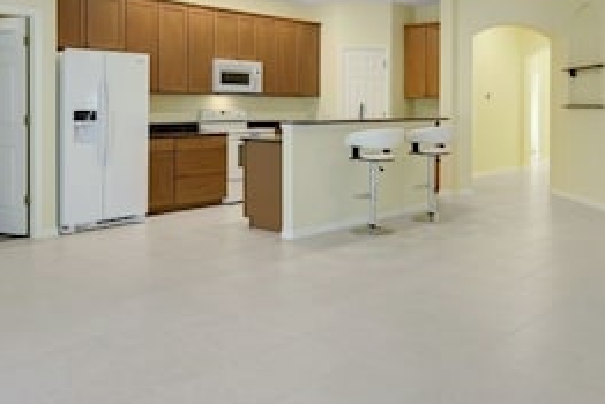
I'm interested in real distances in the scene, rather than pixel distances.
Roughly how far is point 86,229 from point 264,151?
6.24 feet

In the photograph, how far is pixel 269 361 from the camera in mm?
3111

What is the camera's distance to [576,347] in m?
3.19

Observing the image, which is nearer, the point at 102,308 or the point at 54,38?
the point at 102,308

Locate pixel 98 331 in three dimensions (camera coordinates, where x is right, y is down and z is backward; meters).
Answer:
(-1.10, 0.67, -3.54)

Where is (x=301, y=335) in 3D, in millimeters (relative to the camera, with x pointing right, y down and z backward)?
(5, 683, -3415)

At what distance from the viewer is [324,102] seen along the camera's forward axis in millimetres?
9075

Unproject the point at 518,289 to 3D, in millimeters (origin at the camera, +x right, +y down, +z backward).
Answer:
(1450, 554, -4145)

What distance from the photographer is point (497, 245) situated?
539 cm

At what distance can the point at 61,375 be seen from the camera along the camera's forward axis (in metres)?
3.00

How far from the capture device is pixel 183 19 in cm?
725

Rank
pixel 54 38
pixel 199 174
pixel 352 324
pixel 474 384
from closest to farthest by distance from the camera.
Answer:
1. pixel 474 384
2. pixel 352 324
3. pixel 54 38
4. pixel 199 174

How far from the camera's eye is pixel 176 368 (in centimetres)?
306

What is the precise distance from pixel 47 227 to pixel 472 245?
3.90 meters

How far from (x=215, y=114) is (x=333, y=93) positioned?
1.96 metres

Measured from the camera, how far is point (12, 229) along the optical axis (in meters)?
5.93

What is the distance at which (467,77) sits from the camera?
8.14 m

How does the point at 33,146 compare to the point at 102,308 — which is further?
the point at 33,146

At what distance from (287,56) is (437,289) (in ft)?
17.0

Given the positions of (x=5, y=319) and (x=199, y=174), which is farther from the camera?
(x=199, y=174)

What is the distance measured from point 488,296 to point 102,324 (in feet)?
7.70

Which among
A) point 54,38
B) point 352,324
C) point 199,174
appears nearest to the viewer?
point 352,324

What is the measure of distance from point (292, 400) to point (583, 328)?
175 centimetres
